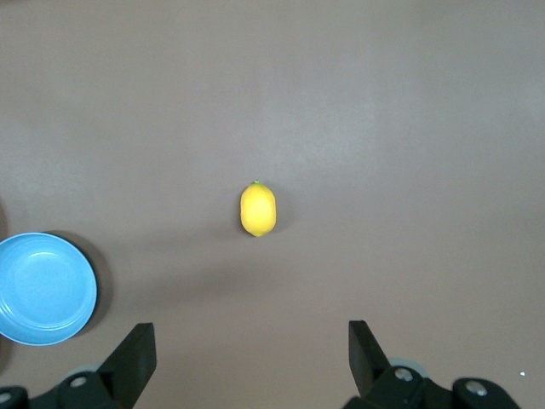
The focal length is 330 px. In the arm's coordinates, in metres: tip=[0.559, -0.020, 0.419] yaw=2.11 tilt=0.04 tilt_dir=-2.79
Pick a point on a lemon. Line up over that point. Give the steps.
Lemon: at (258, 204)
Going straight down, the gripper lands at: (263, 226)
Error right in the image ≈ -0.008 m
Error up in the image ≈ 0.037 m
Image right, in the arm's axes = (cos(yaw), sin(yaw)) = (cos(2.11), sin(2.11)) = (-0.513, 0.858)
Image up, in the arm's axes = (-sin(yaw), cos(yaw)) = (-0.858, -0.513)
Move = error right × image right + error up × image up = -0.008 × (-0.513, 0.858) + 0.037 × (-0.858, -0.513) = (-0.028, -0.026) m
New position = tip + move = (0.559, -0.020) + (-0.028, -0.026) = (0.531, -0.046) m
Length of the move = √((-0.028)² + (-0.026)²) = 0.038 m
Lined up before moving (within 0.02 m)? 0.038 ≥ 0.02, so no
